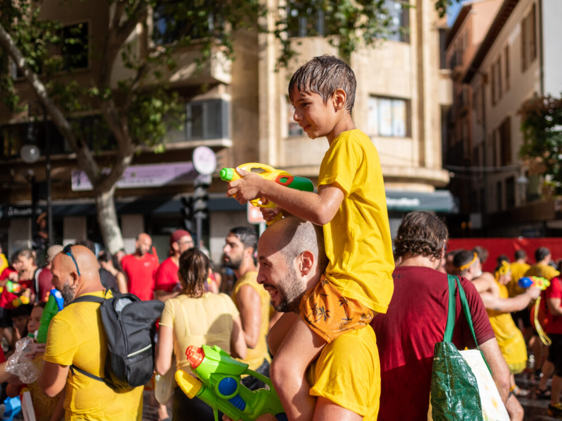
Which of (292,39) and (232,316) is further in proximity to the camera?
(292,39)

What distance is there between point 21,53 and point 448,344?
1516 cm

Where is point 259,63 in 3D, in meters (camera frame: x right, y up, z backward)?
(-0.75, 5.22, -19.46)

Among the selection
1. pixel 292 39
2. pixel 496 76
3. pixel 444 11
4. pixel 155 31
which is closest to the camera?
pixel 444 11

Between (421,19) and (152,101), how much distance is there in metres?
10.9

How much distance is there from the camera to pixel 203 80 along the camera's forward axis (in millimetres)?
19823

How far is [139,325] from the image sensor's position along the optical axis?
139 inches

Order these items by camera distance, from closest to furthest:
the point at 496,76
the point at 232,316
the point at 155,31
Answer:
the point at 232,316
the point at 155,31
the point at 496,76

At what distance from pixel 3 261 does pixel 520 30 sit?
27.0m

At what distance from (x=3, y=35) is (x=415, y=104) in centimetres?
1365

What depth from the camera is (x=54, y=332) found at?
3020 millimetres

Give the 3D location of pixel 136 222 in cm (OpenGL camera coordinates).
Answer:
(-569, -49, -2158)

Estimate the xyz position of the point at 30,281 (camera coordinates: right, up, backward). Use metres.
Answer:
(-3.35, -0.95, -7.30)

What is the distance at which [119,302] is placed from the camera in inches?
135

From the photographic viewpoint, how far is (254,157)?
19.8m

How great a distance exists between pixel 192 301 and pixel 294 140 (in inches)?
615

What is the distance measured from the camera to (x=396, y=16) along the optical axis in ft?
67.6

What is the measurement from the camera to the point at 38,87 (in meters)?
13.4

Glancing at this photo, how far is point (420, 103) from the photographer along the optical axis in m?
20.1

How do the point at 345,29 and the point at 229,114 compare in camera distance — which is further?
the point at 229,114

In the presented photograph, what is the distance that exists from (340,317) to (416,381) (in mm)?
969

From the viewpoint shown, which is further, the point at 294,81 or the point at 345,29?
the point at 345,29

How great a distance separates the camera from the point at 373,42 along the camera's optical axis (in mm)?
14078
